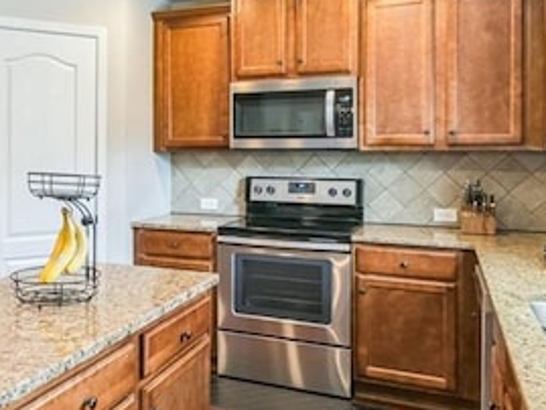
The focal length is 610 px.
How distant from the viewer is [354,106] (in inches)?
140

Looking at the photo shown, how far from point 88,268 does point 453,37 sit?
2.44 meters

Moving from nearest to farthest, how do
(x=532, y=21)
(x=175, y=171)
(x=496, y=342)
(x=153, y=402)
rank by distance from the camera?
(x=153, y=402) → (x=496, y=342) → (x=532, y=21) → (x=175, y=171)

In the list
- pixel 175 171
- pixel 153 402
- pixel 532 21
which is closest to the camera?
pixel 153 402

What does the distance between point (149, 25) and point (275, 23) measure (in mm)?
854

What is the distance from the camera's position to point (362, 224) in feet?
12.7

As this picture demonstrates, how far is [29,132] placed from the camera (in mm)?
3215

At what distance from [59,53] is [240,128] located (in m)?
1.18

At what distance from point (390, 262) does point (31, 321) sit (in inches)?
86.0

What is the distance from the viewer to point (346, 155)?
3.95m

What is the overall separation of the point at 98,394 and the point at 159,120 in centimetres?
267

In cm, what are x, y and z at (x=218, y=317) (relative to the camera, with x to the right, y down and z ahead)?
(-34, 65, 362)

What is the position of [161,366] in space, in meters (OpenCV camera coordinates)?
(-0.34, 0.48, 1.84)

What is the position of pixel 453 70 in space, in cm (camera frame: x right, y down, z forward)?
(93, -74, 352)

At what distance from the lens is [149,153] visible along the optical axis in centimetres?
393

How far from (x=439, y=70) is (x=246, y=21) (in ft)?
3.64

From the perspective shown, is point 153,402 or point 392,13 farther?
point 392,13

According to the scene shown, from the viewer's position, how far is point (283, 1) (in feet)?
11.8

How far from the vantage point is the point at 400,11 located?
3554mm

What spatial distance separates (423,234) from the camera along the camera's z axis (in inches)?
140

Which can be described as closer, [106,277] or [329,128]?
[106,277]

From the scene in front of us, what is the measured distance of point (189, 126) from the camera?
3.89 m

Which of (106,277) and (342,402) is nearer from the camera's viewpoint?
(106,277)
